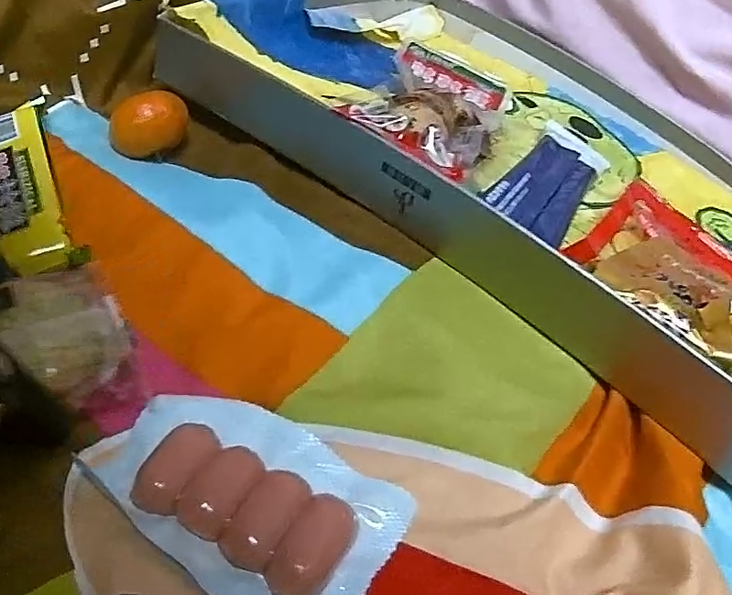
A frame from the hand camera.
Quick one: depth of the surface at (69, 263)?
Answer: 21.3 cm.
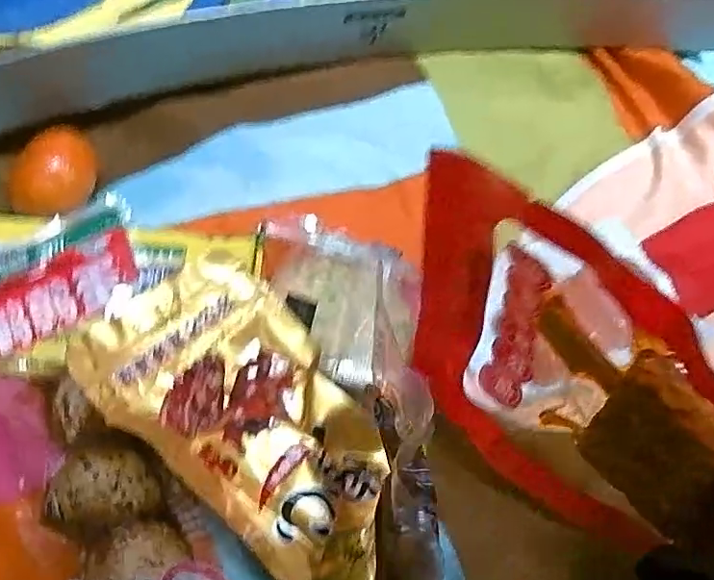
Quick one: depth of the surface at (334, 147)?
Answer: 26.2 cm.
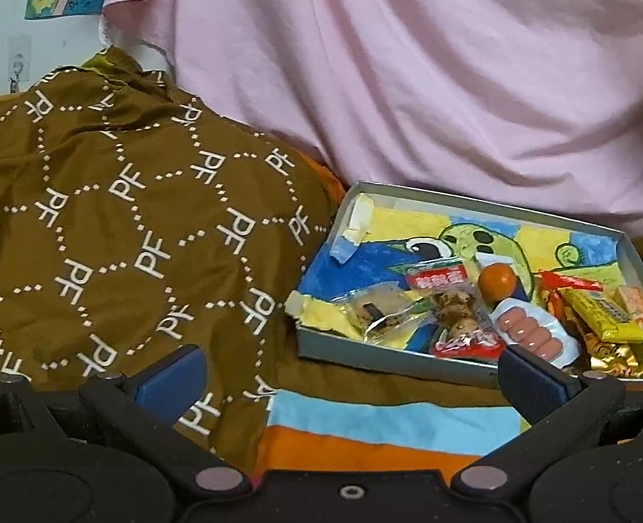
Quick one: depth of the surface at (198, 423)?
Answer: 27.9 cm.
